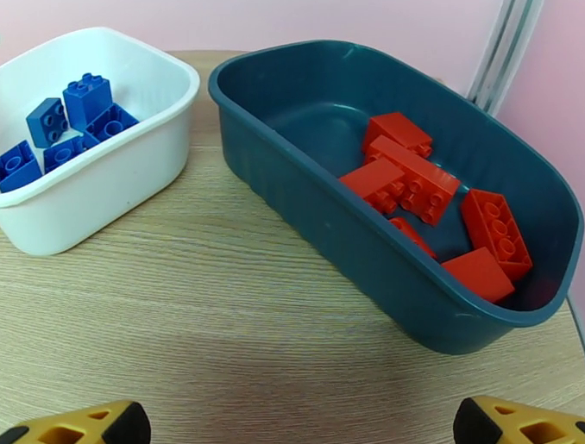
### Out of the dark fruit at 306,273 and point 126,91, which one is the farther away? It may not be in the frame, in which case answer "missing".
missing

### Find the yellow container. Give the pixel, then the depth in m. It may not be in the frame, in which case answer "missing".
missing

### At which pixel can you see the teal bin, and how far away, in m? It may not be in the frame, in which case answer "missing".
329,217, 0.171 m

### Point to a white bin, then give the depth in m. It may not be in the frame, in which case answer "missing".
95,191, 0.171 m

